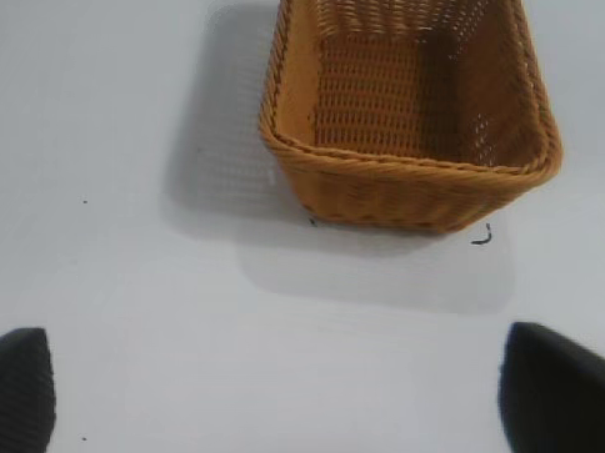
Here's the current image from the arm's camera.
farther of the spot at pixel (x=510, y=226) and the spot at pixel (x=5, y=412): spot at pixel (x=510, y=226)
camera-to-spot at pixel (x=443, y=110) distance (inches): 22.9
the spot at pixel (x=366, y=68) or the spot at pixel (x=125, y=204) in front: spot at pixel (x=125, y=204)
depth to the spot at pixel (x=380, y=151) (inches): 21.5
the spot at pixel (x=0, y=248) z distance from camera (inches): 18.5
